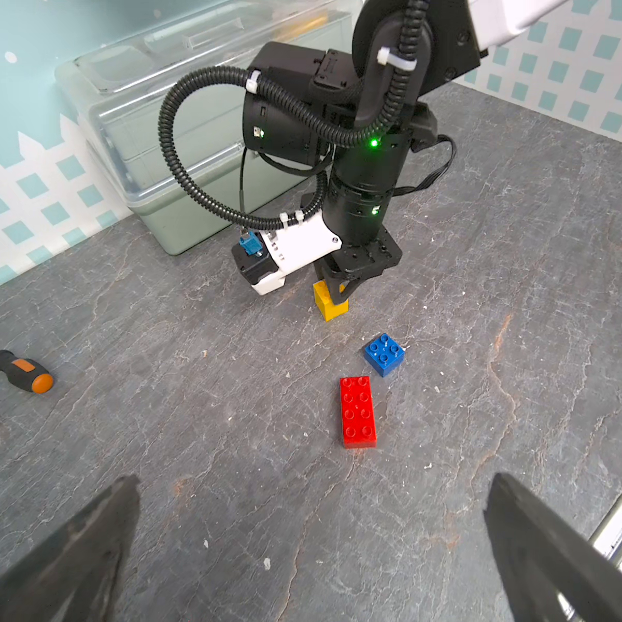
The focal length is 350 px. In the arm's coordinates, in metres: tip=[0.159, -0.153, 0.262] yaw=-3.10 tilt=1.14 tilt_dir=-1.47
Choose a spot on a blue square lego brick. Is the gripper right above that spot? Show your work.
Blue square lego brick: at (384, 353)
Spot straight below the gripper: (353, 564)
Offset right in the image ≈ 0.049 m
Offset up in the image ≈ 0.173 m
Image right, in the arm's axes = (cos(yaw), sin(yaw)) = (cos(-3.10), sin(-3.10)) = (-0.999, -0.042)
Image up, in the arm's axes = (-sin(yaw), cos(yaw)) = (0.042, -0.999)
Move = offset right · image right + offset up · image up = 0.049 · (-0.999, -0.042) + 0.173 · (0.042, -0.999) = (-0.042, -0.175) m
Goal = tip + move = (0.159, -0.153) + (-0.042, -0.175) = (0.117, -0.328) m
Length of the move = √((-0.042)² + (-0.175)²) = 0.180 m
Lined up (within 0.02 m)? 0.180 ≥ 0.02, so no
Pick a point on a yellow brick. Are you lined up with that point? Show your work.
Yellow brick: at (331, 309)
Spot straight below the gripper: (353, 564)
Offset right in the image ≈ -0.004 m
Offset up in the image ≈ 0.234 m
Image right, in the arm's axes = (cos(yaw), sin(yaw)) = (cos(-3.10), sin(-3.10)) = (-0.999, -0.042)
Image up, in the arm's axes = (-sin(yaw), cos(yaw)) = (0.042, -0.999)
Move = offset right · image right + offset up · image up = -0.004 · (-0.999, -0.042) + 0.234 · (0.042, -0.999) = (0.014, -0.234) m
Goal = tip + move = (0.159, -0.153) + (0.014, -0.234) = (0.173, -0.387) m
Length of the move = √(0.014² + (-0.234)²) = 0.234 m
Lined up (within 0.02 m)? 0.234 ≥ 0.02, so no
